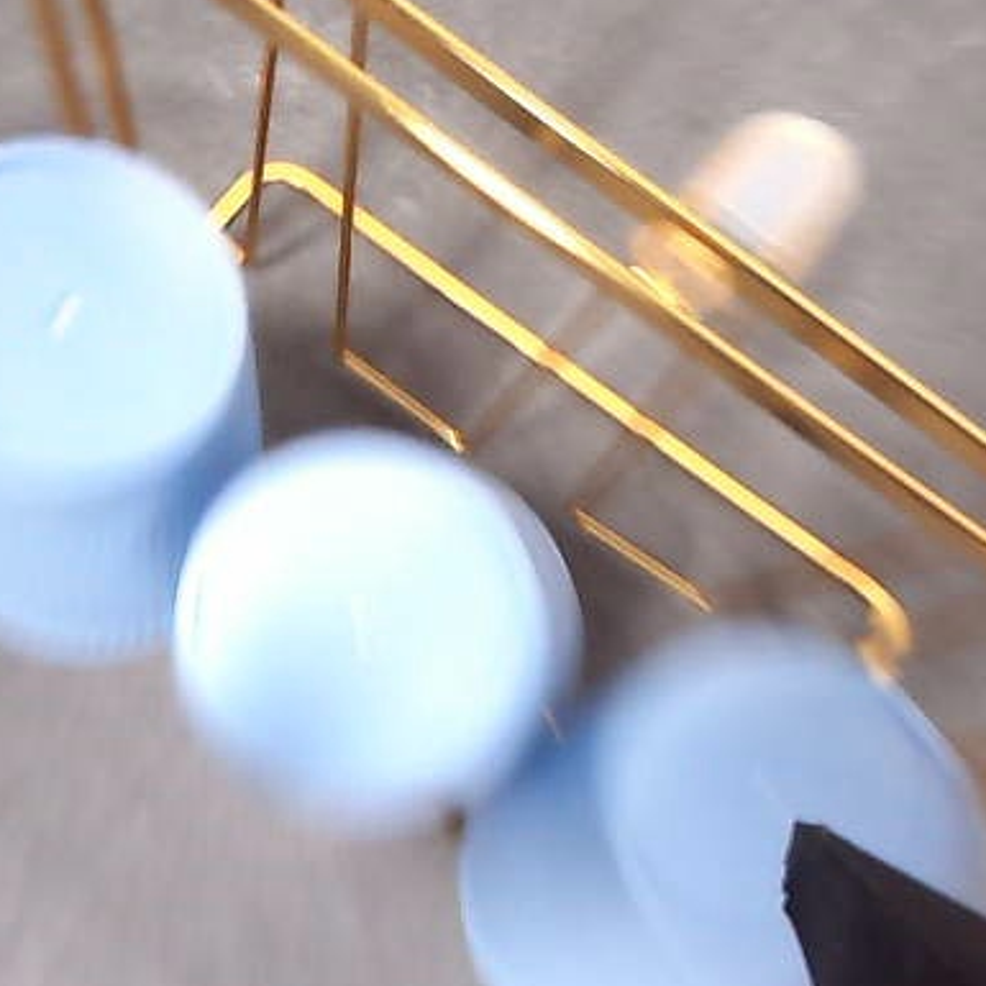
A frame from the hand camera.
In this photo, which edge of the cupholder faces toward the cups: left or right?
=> left
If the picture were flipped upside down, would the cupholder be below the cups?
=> yes
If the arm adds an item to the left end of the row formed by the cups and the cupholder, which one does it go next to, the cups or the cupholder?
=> the cups
